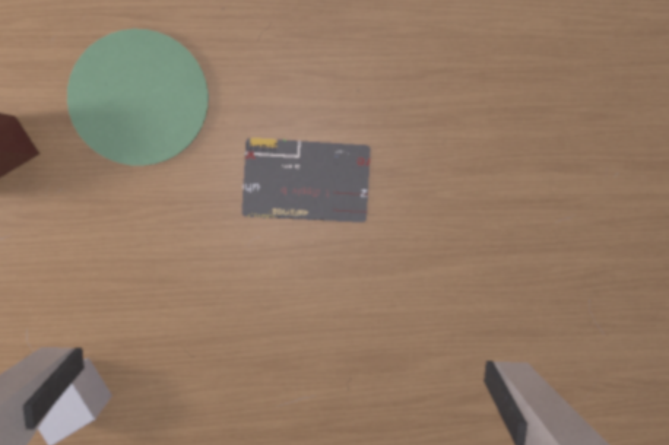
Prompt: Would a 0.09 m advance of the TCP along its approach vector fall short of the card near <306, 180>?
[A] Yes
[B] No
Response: [A] Yes

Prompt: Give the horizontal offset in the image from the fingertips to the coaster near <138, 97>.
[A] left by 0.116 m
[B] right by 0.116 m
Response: [A] left by 0.116 m

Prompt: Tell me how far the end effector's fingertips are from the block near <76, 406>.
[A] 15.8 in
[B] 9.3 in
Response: [B] 9.3 in

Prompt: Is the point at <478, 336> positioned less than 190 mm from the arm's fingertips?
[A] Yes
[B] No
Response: [B] No

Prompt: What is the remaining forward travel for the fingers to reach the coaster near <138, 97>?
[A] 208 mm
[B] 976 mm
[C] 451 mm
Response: [A] 208 mm

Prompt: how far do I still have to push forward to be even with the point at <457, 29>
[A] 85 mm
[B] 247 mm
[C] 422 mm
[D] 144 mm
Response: [B] 247 mm

